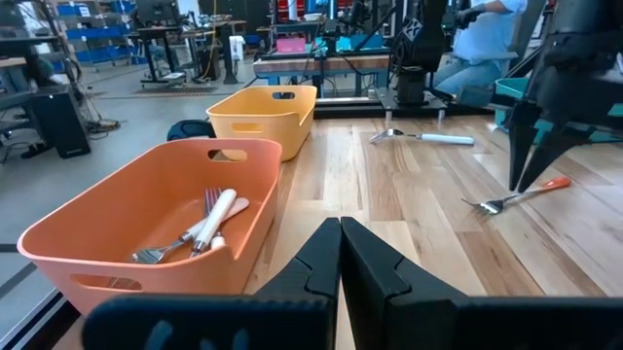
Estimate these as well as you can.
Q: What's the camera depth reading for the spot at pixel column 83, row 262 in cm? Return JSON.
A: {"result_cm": 18.3}
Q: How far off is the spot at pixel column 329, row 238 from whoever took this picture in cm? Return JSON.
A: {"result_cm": 8.6}
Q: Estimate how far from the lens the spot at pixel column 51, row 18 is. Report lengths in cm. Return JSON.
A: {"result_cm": 357.3}
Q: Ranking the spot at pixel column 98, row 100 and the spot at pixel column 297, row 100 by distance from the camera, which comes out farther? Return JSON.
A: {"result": "spot at pixel column 98, row 100"}
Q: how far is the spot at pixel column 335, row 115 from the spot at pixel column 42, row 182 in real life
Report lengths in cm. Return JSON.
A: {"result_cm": 272.1}
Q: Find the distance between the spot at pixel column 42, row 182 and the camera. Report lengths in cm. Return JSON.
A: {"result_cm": 238.0}
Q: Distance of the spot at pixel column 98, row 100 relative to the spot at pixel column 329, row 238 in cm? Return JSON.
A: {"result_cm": 561.2}
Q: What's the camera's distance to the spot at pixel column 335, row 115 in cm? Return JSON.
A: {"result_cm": 68.0}
